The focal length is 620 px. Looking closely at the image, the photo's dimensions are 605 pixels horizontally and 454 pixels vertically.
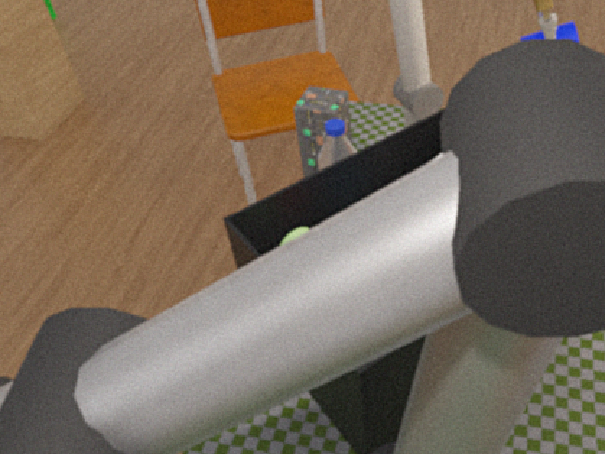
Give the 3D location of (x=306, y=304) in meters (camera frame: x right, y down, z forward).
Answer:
(0.003, 0.040, 0.325)

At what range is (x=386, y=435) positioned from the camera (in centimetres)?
75.6

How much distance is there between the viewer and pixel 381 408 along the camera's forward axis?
70.7 centimetres

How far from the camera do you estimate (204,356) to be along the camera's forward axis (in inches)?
13.68

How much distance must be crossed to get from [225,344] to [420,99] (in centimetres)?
84.5

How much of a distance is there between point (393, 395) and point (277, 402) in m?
0.374

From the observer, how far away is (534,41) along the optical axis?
1.060 ft

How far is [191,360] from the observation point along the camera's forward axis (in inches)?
13.81

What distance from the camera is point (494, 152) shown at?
0.280 metres

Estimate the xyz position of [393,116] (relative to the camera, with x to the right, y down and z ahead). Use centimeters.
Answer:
(19.7, -23.8, 133.2)

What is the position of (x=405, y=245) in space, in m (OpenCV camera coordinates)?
(0.051, 0.009, 0.306)

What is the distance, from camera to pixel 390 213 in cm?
31.7

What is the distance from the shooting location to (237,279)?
0.359m

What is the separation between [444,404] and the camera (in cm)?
41.8
